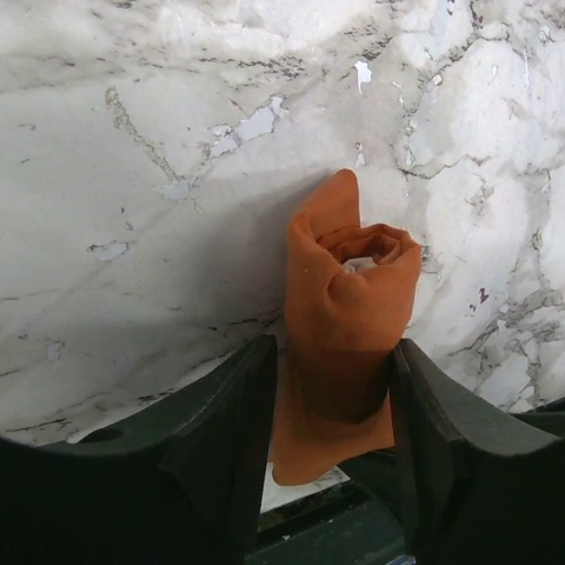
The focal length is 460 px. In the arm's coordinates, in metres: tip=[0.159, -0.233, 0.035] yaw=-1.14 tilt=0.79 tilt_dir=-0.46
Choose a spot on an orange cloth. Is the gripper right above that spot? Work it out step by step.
Orange cloth: pixel (346, 318)
Spot straight below the gripper: (331, 346)
Offset right in the picture ≈ -0.007 m, after correcting for the viewing angle (in raw pixels, the point is right of the landing spot)
Offset up in the picture ≈ 0.020 m
Picture right, in the arm's axes = (cos(yaw), sin(yaw)) = (cos(-1.14), sin(-1.14)) = (0.418, -0.909)
Picture up, in the arm's axes = (-sin(yaw), cos(yaw)) = (0.909, 0.418)
Move = offset right × picture right + offset up × picture up = -0.007 × (0.418, -0.909) + 0.020 × (0.909, 0.418) = (0.015, 0.015) m
Target = tip + move = (0.159, -0.233) + (0.015, 0.015) = (0.174, -0.218) m
Length of the move = √(0.015² + 0.015²) = 0.021 m
Lined up (within 0.02 m)? 0.021 ≥ 0.02, so no
